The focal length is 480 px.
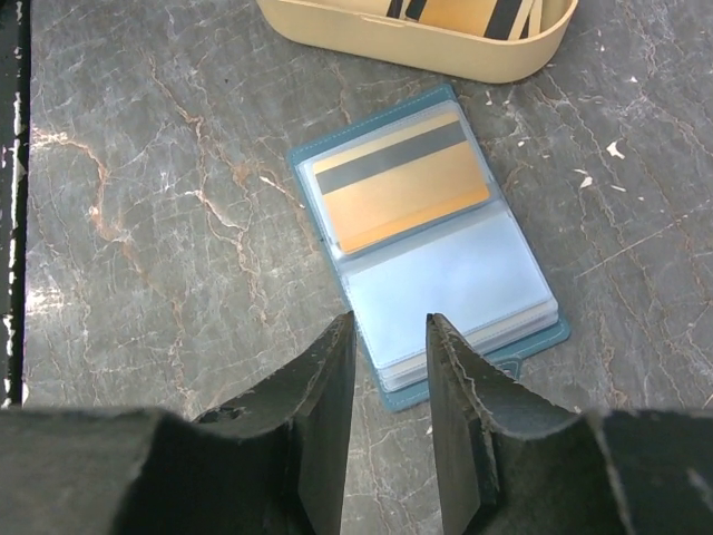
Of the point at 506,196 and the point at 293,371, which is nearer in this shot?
the point at 293,371

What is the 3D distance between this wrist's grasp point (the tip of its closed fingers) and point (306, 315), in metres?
0.124

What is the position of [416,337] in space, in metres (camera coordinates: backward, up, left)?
(-0.240, -0.035, -0.030)

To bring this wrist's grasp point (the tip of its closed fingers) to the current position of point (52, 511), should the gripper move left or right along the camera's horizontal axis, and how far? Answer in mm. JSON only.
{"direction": "left", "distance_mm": 29}

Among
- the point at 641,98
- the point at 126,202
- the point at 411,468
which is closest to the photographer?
the point at 411,468

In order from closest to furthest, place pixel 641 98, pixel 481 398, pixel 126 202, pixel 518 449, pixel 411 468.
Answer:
pixel 518 449, pixel 481 398, pixel 411 468, pixel 641 98, pixel 126 202

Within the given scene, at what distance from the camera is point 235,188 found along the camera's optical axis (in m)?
0.290

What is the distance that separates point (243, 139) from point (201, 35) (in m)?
0.082

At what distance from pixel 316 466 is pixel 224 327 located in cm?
20.9

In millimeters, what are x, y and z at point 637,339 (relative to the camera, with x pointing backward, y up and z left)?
(-236, -37, -145)

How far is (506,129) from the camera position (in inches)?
10.67

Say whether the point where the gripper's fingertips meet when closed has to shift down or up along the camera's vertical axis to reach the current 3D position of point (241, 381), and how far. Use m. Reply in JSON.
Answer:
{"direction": "down", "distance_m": 0.044}

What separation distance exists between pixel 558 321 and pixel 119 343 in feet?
0.790

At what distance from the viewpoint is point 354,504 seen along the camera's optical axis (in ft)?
0.796

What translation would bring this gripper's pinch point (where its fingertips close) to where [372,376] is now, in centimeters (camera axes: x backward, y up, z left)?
(-10.5, -4.0, 0.2)

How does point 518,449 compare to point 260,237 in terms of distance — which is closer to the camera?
point 518,449

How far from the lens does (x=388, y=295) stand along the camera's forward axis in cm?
24.8

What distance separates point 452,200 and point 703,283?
138 mm

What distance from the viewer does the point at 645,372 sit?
232 millimetres

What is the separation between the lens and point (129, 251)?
0.958ft

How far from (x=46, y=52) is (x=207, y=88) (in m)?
0.118

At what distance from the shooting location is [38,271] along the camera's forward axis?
29.9 cm

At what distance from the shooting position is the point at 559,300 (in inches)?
9.71

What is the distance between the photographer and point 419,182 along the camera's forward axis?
26.0cm

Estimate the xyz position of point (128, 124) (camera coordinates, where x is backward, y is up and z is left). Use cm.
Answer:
(-31.1, 8.9, 14.1)

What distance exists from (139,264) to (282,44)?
0.160 m

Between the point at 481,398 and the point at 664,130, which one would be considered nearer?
the point at 481,398
